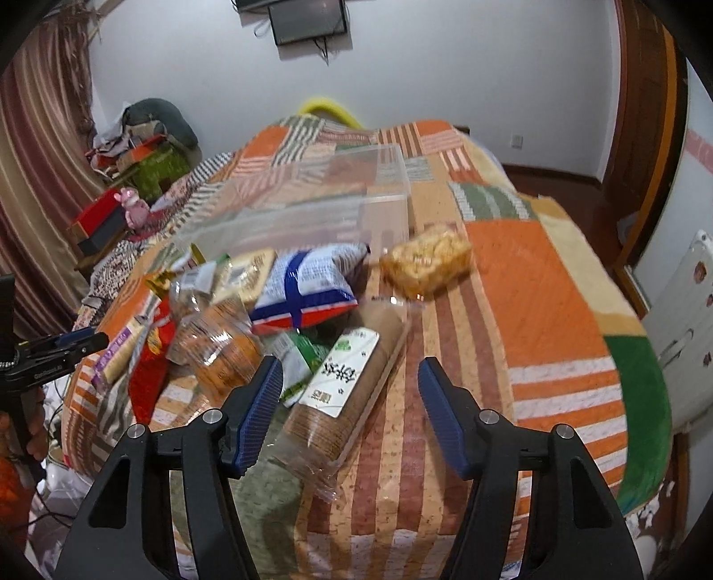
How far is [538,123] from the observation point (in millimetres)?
1213

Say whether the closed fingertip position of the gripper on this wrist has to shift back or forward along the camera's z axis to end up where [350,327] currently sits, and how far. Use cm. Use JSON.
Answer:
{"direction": "forward", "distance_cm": 4.4}

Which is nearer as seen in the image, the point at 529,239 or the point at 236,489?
the point at 236,489

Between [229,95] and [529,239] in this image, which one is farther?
[229,95]

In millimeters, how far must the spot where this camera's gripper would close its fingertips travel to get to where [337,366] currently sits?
26

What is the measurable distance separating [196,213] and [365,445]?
31.2 centimetres

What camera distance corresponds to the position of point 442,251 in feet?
0.723

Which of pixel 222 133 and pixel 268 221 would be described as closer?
pixel 268 221

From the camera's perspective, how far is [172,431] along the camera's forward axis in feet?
0.216

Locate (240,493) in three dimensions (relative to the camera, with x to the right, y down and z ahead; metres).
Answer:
(-0.068, 0.125, 0.132)

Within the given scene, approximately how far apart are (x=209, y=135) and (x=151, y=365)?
1831 mm

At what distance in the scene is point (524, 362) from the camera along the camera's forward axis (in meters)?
0.157

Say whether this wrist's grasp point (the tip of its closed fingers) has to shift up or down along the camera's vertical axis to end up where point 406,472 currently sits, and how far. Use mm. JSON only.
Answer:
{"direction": "down", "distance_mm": 57}

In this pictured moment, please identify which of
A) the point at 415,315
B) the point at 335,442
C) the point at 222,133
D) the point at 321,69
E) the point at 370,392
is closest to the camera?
the point at 335,442

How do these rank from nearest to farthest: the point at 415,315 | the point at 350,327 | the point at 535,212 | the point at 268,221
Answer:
1. the point at 350,327
2. the point at 415,315
3. the point at 268,221
4. the point at 535,212

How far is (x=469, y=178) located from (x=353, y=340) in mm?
467

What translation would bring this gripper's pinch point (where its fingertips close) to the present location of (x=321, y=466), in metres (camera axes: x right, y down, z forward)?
(-0.015, 0.050, -0.009)

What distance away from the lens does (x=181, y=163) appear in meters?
1.445

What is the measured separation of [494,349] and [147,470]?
19.8 centimetres

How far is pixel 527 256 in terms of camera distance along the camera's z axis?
0.748 feet

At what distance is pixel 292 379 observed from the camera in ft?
0.585

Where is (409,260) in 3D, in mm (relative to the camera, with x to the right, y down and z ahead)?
(50, -29, 220)

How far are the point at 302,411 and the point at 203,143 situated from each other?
77.52 inches

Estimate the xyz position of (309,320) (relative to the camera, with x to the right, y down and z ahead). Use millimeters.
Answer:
(-25, 16, 178)

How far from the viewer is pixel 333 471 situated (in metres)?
0.123

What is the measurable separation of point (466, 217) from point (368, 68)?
1.450m

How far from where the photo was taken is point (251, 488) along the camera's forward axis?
13.5 cm
